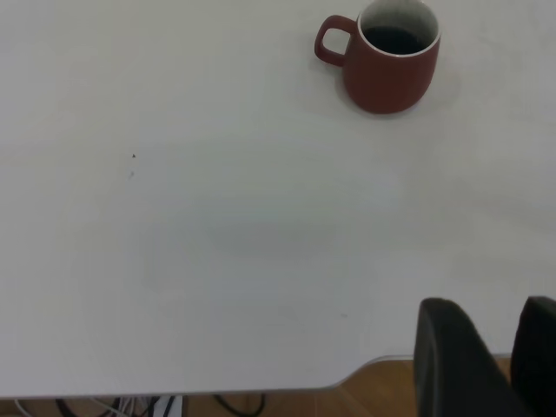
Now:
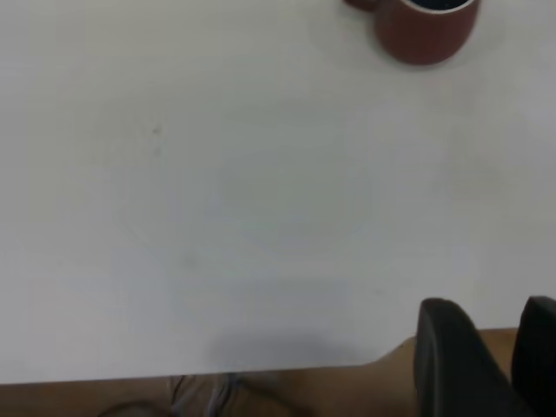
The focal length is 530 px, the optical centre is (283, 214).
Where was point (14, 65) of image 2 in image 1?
[2, 92]
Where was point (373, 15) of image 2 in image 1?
[342, 69]
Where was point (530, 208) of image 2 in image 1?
[486, 242]
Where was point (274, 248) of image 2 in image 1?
[239, 268]
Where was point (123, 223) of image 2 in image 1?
[89, 239]
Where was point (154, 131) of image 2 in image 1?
[130, 156]
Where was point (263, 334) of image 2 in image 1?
[222, 353]
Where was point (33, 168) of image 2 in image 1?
[5, 183]
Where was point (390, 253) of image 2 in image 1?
[354, 278]
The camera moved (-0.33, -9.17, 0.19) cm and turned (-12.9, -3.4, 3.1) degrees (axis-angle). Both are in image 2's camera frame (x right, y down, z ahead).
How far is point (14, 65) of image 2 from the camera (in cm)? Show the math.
Match in image 1: (2, 92)
Lens distortion: small
Without the rotation = (2, 92) rotated by (12.9, 3.4, -3.1) degrees = (12, -21)
Disparity in y = -21 - 65 = -86 px
Pixels from centre = -21 - 214 = -235 px
Depth = (focal length * move down - pixels from centre * move ahead) / disparity = (530 * (-9.17) - (-235) * 0.19) / (-86) = (-4860.1 - (-44.65)) / (-86) = -4815.45 / (-86) = 56.0 cm
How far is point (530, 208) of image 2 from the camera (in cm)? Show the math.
Match in image 1: (486, 242)
Lens distortion: small
Without the rotation = (486, 242) rotated by (12.9, 3.4, -3.1) degrees = (525, 108)
Disparity in y = 108 - 208 = -100 px
Pixels from centre = 108 - 214 = -106 px
Depth = (focal length * move down - pixels from centre * move ahead) / disparity = (530 * (-9.17) - (-106) * 0.19) / (-100) = (-4860.1 - (-20.14)) / (-100) = -4839.96 / (-100) = 48.4 cm
